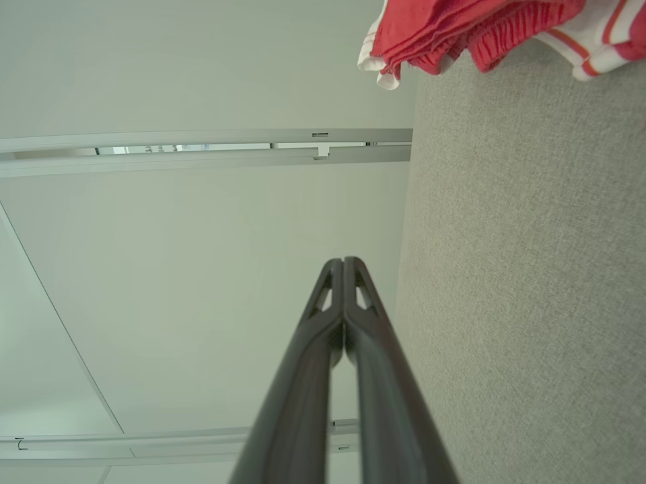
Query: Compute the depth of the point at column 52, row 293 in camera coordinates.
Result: That's 86.8 centimeters.
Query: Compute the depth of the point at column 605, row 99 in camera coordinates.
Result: That's 14.1 centimeters.
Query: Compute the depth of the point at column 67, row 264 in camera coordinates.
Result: That's 82.7 centimeters.
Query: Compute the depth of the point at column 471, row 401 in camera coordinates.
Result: That's 28.0 centimeters.
